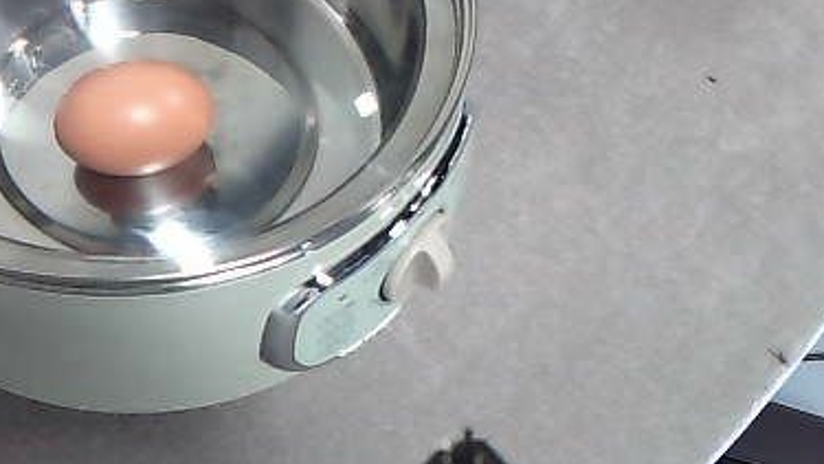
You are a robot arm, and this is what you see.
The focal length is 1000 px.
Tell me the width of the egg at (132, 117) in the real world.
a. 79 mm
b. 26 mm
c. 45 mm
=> c
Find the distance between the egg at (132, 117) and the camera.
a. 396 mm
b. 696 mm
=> a
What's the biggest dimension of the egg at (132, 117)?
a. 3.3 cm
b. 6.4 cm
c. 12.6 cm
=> b
